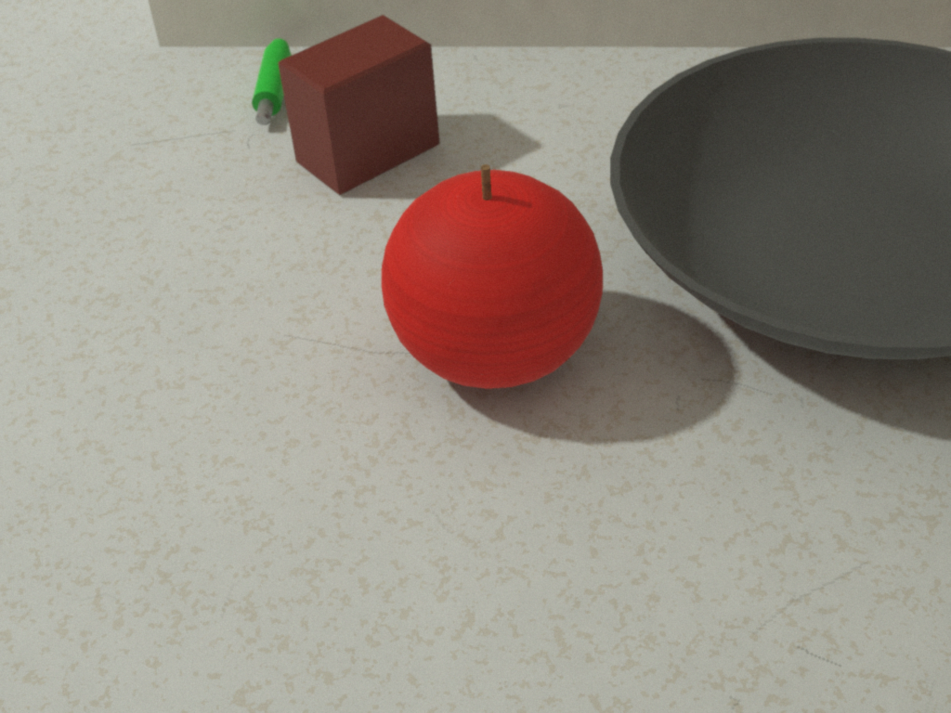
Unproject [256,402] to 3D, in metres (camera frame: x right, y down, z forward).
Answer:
(-0.065, 0.014, 0.388)

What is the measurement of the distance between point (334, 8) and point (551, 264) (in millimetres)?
217

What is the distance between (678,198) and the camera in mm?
428

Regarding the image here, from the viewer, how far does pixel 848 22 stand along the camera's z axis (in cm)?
50.3

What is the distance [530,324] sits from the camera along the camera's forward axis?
0.350 meters

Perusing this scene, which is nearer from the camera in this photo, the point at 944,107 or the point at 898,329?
the point at 898,329

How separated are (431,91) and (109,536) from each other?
7.66 inches

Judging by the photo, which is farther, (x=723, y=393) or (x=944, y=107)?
(x=944, y=107)

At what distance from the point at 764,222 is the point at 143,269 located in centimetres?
20.5

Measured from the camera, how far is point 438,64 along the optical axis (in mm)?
517

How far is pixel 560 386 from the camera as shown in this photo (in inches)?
15.19

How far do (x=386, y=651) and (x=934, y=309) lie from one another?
0.196m

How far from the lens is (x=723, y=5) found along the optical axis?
0.502 m

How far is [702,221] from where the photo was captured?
0.427 m

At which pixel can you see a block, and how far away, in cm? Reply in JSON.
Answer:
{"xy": [360, 103], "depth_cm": 44.1}

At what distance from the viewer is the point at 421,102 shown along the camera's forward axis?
459 millimetres

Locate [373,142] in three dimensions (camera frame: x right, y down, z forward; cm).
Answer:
(-3.5, -7.4, 45.4)

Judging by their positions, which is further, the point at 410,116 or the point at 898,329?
the point at 410,116
